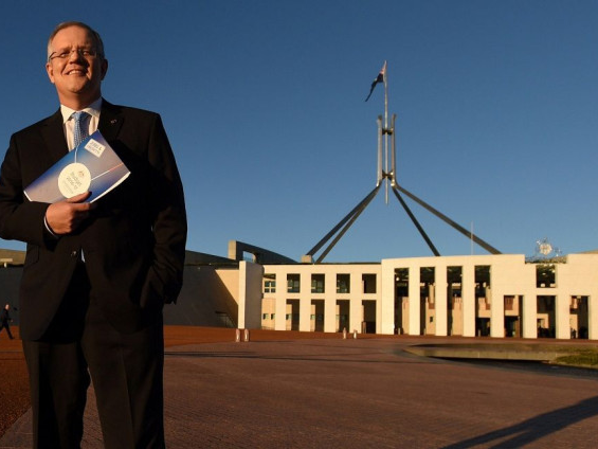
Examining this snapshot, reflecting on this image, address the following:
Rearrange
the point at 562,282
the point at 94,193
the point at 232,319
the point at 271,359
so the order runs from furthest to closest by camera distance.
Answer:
1. the point at 232,319
2. the point at 562,282
3. the point at 271,359
4. the point at 94,193

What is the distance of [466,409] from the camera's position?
7506mm

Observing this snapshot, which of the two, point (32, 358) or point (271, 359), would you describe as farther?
point (271, 359)

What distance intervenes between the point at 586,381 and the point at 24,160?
12174mm

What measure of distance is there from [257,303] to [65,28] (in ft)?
140

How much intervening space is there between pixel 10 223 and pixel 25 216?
4.1 inches

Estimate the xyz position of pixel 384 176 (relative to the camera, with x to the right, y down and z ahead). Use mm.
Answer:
(6819, -3832, 51384)

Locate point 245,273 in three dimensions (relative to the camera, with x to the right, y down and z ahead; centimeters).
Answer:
(-356, 324, 4221)

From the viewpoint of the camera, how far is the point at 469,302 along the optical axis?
3896cm

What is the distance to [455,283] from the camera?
47.9 metres

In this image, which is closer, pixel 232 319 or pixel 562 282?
pixel 562 282

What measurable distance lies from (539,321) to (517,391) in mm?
41590

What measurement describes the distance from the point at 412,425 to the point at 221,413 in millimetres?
1896

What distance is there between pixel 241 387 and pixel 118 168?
7444mm

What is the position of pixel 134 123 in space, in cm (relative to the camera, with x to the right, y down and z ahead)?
(-62, -38, 243)

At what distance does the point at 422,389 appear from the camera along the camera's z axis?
9771 millimetres

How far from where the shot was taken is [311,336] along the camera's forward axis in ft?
110

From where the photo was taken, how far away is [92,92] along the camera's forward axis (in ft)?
7.99

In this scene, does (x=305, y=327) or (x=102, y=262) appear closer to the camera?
(x=102, y=262)

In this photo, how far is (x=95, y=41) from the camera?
241 cm

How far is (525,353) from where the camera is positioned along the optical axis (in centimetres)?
2443

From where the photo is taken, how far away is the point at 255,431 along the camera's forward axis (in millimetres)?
5509

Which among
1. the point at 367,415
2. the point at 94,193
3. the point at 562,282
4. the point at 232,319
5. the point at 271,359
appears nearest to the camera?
the point at 94,193
